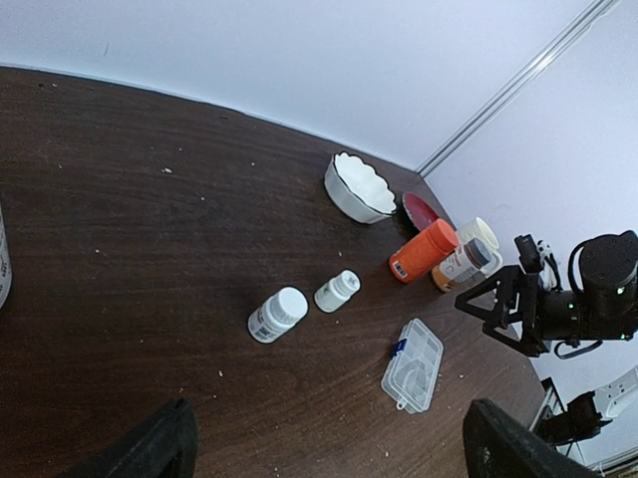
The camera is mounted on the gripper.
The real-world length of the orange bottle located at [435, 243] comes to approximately 11.4 cm.
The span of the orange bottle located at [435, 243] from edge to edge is 5.3 cm.
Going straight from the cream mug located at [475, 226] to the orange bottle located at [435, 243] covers 30.7 cm.
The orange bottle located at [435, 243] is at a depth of 47.0 cm.
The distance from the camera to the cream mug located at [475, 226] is 71.5 cm.
